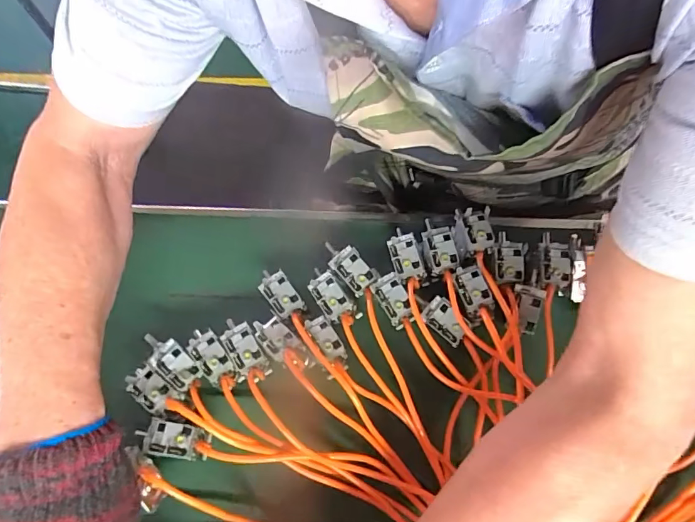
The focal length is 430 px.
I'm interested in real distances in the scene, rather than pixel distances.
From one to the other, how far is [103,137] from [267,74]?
0.128 m

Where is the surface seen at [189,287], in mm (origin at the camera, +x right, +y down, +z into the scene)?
(-187, 31, 511)

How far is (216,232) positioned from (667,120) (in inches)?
17.68

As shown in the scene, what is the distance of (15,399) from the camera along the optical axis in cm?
27.1

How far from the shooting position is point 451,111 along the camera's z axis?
290mm

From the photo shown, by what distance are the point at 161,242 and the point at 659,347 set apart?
47.1 centimetres

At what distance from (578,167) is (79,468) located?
0.466 m

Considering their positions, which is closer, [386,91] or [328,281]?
[386,91]

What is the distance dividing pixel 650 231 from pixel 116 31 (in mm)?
314

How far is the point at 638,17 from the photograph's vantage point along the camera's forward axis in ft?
0.575

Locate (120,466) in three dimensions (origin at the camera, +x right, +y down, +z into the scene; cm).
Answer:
(-14.7, 13.3, 28.0)

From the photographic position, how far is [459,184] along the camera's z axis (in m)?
0.463

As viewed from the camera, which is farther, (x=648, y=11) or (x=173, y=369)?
(x=173, y=369)

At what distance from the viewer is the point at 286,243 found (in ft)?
1.726

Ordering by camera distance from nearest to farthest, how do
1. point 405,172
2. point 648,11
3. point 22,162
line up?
point 648,11 < point 22,162 < point 405,172

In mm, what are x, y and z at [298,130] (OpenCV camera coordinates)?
(-58, -155, 516)

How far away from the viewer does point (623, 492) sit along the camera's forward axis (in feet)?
0.721

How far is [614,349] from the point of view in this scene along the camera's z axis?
22.3 cm

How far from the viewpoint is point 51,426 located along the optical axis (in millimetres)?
266

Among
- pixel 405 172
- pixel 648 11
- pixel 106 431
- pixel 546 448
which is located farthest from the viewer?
pixel 405 172

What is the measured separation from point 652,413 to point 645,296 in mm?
61

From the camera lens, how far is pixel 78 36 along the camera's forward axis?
0.276 metres
